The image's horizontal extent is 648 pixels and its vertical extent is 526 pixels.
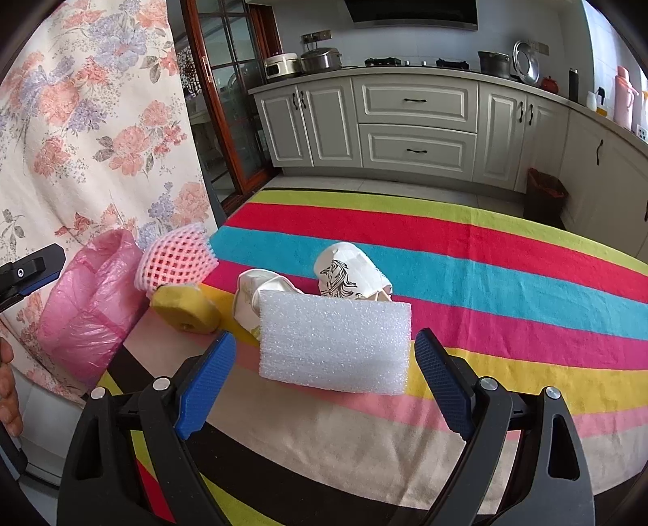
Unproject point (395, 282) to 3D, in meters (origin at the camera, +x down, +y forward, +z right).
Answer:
(0.015, 0.238, 0.069)

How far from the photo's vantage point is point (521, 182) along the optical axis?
1.116 metres

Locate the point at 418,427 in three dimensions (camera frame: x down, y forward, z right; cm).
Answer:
(11.2, 14.0, 6.6)

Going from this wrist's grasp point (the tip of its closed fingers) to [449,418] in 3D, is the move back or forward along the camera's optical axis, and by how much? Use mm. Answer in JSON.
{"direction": "back", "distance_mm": 61}

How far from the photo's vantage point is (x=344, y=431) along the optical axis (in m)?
0.149

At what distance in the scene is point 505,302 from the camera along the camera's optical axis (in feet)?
0.636

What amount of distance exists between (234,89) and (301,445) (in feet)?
7.164

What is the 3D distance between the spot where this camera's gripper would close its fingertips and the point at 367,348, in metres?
0.022

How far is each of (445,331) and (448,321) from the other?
0.011 m

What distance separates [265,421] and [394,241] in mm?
228

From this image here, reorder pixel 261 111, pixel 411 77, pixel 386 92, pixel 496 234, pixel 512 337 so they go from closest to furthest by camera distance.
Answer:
pixel 512 337, pixel 496 234, pixel 411 77, pixel 386 92, pixel 261 111

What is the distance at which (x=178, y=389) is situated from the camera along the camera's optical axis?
6.8 cm

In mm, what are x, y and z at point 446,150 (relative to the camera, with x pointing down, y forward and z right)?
(-701, 1251, 722)

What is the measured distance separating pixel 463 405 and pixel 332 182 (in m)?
1.782

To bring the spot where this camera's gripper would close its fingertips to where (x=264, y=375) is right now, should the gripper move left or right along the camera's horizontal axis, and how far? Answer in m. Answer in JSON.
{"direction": "left", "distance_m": 0.036}

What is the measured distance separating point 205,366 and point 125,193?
0.528 m

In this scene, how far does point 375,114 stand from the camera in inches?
50.62

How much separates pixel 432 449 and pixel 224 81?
7.186 feet

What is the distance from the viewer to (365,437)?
0.143m

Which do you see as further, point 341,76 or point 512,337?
point 341,76

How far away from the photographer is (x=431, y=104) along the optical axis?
1096mm

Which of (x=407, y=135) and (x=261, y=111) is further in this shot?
(x=261, y=111)

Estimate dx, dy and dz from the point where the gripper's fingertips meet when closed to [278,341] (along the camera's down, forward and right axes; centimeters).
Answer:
(0.5, 0.4, -2.7)

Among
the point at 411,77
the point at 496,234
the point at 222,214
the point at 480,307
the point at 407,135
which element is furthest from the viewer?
the point at 407,135

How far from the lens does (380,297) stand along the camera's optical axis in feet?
0.570

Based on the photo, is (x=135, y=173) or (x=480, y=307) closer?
(x=480, y=307)

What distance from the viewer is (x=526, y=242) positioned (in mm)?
239
